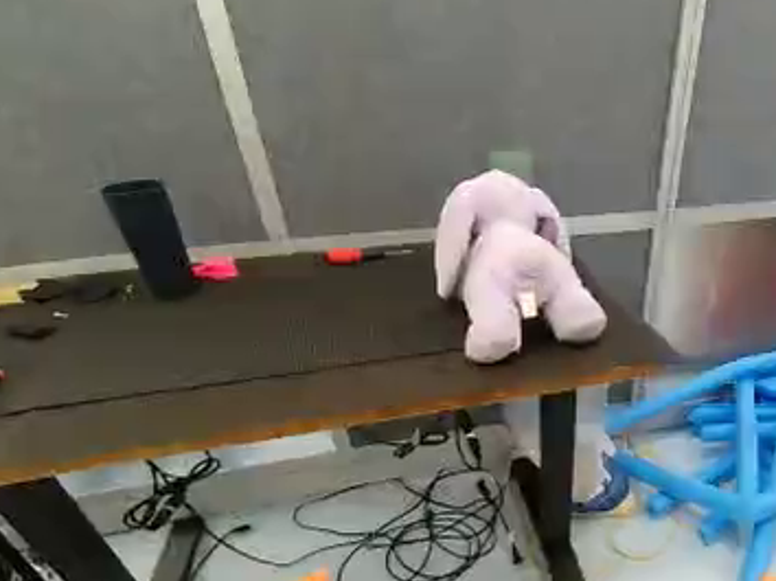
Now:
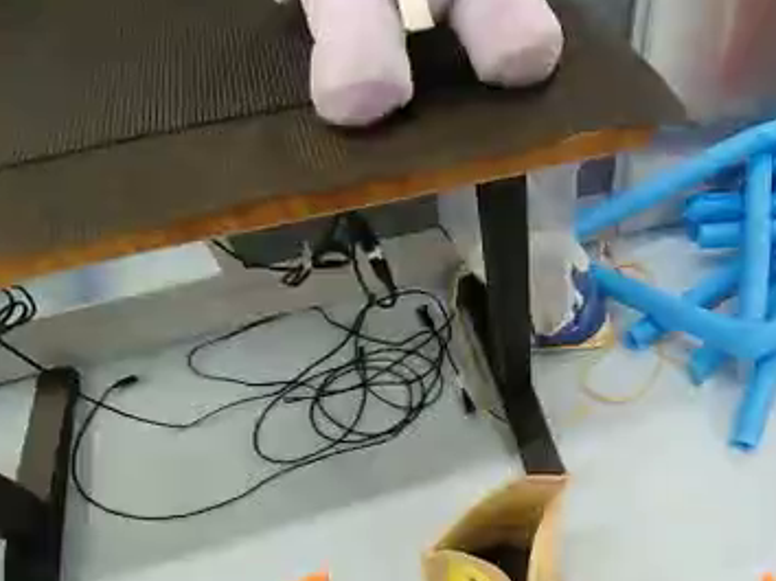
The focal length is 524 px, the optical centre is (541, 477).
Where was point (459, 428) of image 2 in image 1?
[507, 574]
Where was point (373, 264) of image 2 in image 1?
[469, 441]
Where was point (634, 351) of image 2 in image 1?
[653, 518]
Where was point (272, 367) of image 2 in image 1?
[359, 521]
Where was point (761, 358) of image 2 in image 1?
[758, 522]
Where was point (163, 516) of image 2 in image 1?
out of view
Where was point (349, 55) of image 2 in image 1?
[490, 329]
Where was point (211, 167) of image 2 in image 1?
[404, 381]
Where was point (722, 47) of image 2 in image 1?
[709, 310]
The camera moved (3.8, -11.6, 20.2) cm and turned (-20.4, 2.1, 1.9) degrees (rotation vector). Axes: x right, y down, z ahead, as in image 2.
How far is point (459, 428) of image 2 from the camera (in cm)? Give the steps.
Same point in image 1: (507, 574)
Lens distortion: small
Corrected for the turn = (507, 574) rotated by (20.4, -2.1, -1.9) degrees = (488, 387)
Shift in y = 387 - 428 = -41 px
Pixels from centre = 387 - 477 = -90 px
Depth = (focal length * move down - pixels from centre * move ahead) / shift = (524 * (-11.6) - (-90) * 20.2) / (-41) = (-6078.4 - (-1818)) / (-41) = -4260.4 / (-41) = 103.9 cm
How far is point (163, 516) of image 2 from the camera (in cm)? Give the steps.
Same point in image 1: out of view, so can't triangulate
Estimated depth: about 95.4 cm
